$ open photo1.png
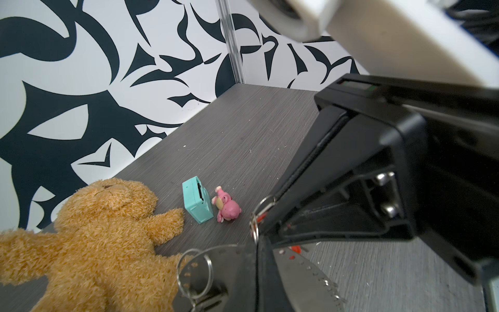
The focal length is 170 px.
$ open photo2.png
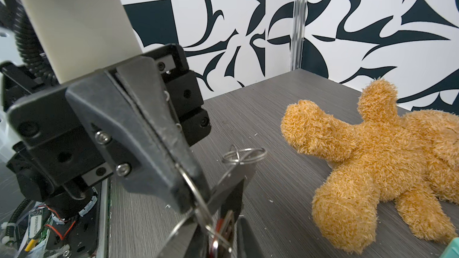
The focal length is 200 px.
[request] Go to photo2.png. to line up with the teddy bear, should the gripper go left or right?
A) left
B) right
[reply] B)
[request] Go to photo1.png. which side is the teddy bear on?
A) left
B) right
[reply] A)
